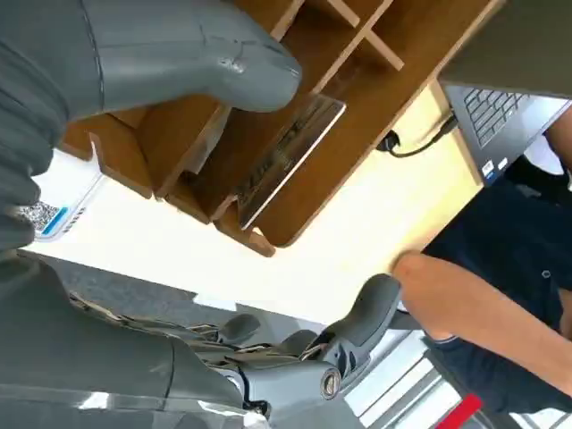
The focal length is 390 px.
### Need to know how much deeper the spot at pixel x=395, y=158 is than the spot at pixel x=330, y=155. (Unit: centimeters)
22.8 cm

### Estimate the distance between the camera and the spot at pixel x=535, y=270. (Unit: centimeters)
61.8 cm

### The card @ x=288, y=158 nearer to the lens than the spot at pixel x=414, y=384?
yes

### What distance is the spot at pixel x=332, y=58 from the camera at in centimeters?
15.4 cm

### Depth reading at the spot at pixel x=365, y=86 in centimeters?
17.6 cm

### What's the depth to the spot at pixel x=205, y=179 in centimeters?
17.7 cm

